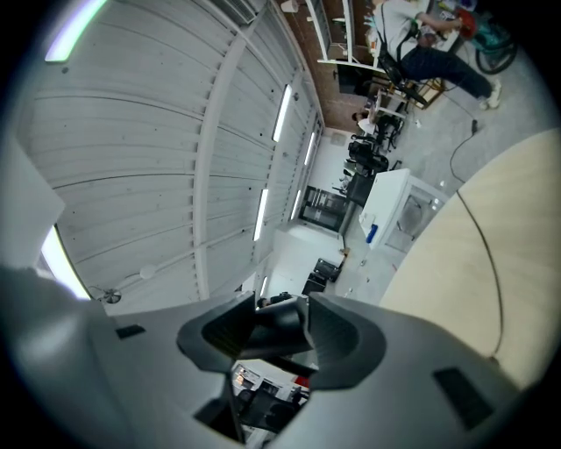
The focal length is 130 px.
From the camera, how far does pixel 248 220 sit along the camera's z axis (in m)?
3.23

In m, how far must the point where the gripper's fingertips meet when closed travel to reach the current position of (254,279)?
4.56

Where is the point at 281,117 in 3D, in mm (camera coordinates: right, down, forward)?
(-14, -2137, 2074)

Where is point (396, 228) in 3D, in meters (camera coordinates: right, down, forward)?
(1.896, 0.001, 1.777)

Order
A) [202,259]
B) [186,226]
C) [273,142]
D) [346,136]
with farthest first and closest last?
[346,136] → [273,142] → [202,259] → [186,226]

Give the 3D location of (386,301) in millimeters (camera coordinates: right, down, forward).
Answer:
(486, 342, 474)

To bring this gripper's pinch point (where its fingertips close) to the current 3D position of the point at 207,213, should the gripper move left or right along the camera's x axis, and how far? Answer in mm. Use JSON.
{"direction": "left", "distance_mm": 1233}

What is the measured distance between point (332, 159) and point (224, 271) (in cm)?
531.9

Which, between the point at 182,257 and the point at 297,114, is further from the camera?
the point at 297,114

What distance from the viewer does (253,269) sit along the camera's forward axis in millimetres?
3987

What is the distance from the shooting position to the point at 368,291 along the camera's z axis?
1.89 metres

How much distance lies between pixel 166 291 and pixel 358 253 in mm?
4339

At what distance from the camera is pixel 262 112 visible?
2.09m

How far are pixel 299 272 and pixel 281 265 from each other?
0.72m

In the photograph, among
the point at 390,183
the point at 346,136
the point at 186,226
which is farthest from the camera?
the point at 346,136

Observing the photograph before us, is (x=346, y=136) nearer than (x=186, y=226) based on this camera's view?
No

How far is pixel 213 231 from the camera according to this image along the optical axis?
225.6cm

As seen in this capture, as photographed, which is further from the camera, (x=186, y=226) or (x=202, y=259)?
(x=202, y=259)

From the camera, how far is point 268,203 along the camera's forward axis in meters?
3.76

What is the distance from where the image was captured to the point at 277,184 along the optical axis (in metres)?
3.85

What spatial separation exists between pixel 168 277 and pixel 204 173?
5.508ft

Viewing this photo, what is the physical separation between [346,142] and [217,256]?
228.73 inches

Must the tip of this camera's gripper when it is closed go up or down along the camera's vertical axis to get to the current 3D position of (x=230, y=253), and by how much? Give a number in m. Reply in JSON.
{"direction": "down", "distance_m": 0.537}

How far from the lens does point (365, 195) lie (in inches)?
73.11

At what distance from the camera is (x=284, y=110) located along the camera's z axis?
203.9cm

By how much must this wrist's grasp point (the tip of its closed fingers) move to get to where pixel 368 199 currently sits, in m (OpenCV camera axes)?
(1.026, -0.395, 1.267)

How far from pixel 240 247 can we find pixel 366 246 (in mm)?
3200
